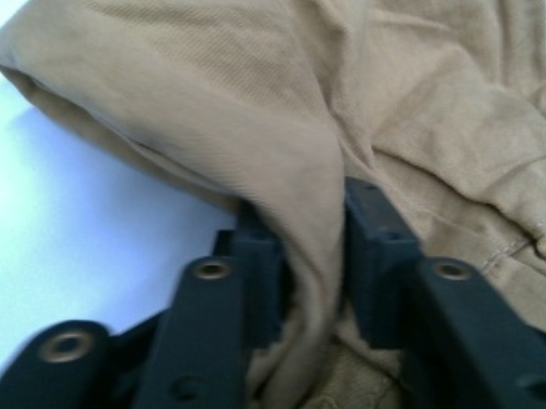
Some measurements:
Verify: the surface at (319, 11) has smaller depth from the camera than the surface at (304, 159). no
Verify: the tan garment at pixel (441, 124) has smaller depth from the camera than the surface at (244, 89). no
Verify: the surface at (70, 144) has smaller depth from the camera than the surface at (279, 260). no
